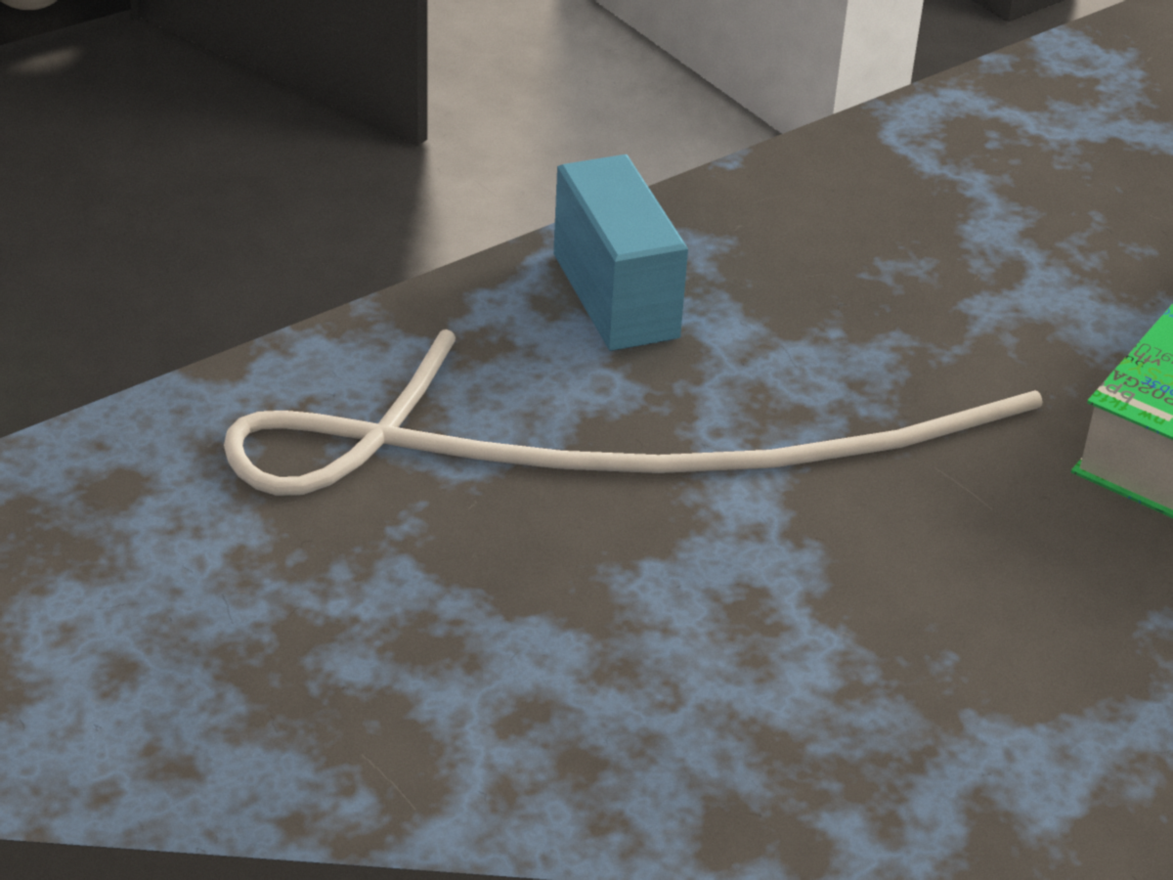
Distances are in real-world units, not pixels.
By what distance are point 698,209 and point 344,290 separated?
1.29 m

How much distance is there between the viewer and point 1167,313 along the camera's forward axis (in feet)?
2.11

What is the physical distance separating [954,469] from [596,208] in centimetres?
12.3

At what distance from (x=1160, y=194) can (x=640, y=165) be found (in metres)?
1.43

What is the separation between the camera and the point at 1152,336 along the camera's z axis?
2.079 feet

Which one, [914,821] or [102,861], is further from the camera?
[914,821]

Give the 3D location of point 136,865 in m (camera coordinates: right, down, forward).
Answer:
(-0.095, 0.090, 0.497)

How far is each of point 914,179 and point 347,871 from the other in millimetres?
328

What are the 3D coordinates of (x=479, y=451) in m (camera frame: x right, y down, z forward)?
(-0.028, 0.003, 0.618)

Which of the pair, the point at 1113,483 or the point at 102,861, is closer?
the point at 102,861

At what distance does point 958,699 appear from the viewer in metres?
0.56

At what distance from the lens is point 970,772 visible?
54.4 cm

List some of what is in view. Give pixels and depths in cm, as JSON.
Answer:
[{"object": "block", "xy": [620, 251], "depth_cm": 63.9}]

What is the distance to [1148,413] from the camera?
608mm

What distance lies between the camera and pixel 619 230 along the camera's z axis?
64.7cm

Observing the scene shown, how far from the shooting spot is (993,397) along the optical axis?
65.1 cm

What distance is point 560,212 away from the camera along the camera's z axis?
2.221 ft

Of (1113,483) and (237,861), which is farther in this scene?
(1113,483)
